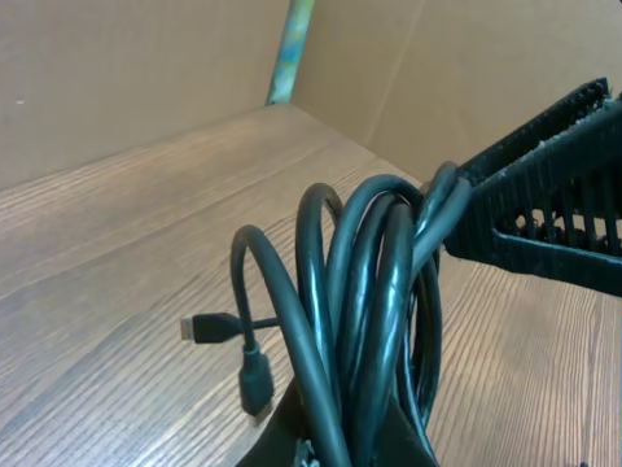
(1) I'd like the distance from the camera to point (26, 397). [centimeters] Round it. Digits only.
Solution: 39
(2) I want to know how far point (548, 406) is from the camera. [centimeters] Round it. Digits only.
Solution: 51
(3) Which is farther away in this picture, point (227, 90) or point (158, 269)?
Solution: point (227, 90)
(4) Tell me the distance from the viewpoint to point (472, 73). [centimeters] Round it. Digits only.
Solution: 70
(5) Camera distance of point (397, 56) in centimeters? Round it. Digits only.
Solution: 77
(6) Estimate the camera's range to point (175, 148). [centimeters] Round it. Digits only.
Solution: 71
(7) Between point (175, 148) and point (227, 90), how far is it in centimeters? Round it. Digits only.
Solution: 16
